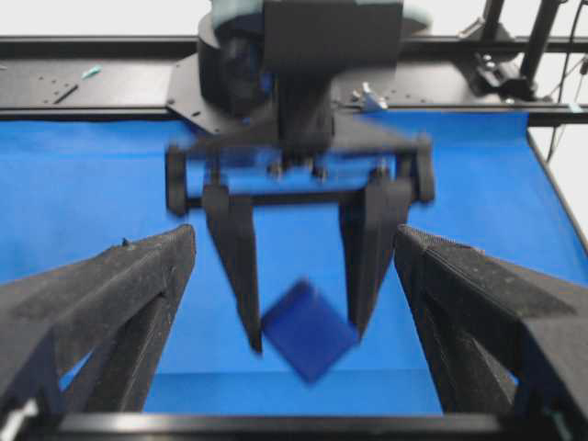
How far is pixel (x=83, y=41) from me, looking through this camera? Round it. 75 centimetres
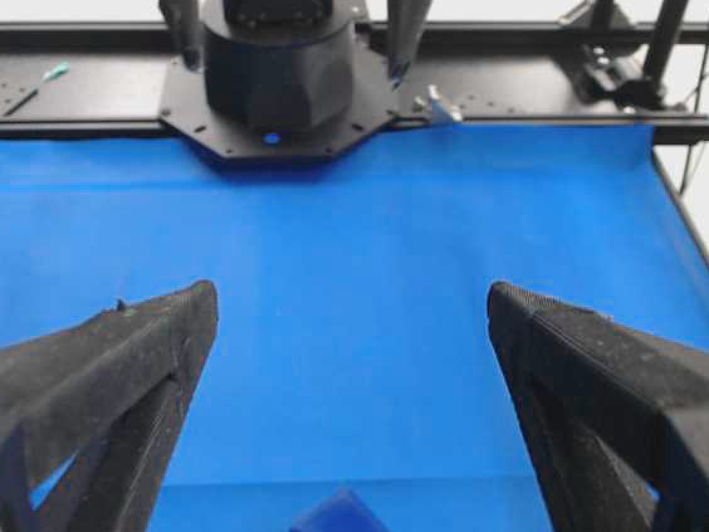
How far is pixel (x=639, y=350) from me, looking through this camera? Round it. 11 centimetres
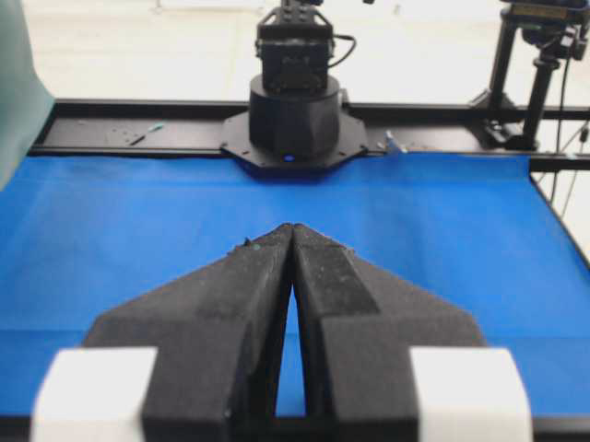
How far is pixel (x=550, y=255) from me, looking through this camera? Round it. 62 centimetres
